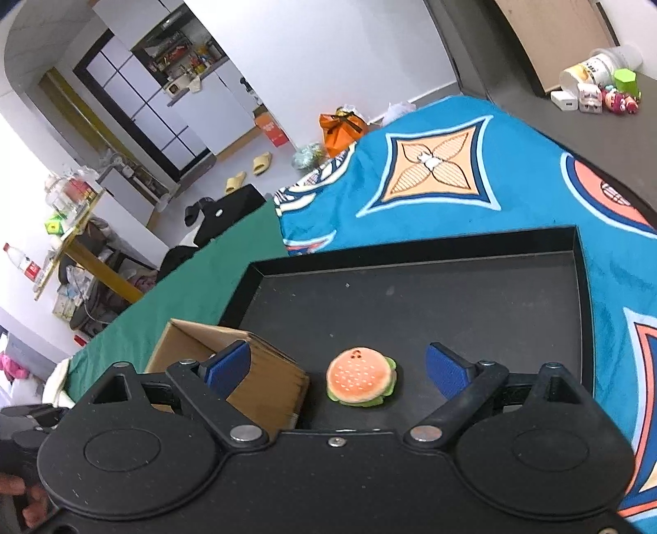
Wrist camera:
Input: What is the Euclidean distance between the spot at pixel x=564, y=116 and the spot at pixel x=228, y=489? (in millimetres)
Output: Around 579 mm, point to point.
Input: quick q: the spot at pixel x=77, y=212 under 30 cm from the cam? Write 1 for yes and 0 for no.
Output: 0
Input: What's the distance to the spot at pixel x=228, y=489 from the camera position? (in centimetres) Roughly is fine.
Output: Its depth is about 4 cm.
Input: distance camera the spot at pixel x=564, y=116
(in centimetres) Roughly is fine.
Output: Around 35 cm.
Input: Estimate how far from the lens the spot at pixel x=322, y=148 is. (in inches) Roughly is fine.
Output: The depth is 52 in.
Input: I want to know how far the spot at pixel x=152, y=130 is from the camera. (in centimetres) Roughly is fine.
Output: About 251 cm from the camera.
